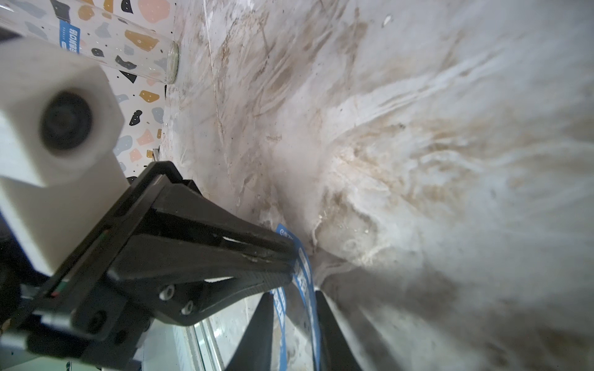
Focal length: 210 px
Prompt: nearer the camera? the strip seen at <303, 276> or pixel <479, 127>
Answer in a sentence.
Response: Depth-wise, of the strip seen at <303, 276> and pixel <479, 127>, the nearer is pixel <479, 127>.

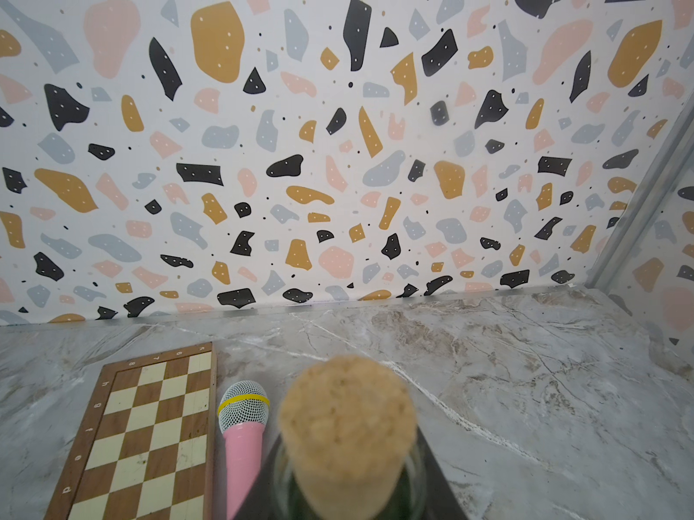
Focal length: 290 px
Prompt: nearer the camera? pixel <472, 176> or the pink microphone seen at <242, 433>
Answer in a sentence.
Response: Depth-wise, of pixel <472, 176> and the pink microphone seen at <242, 433>, the nearer is the pink microphone seen at <242, 433>.

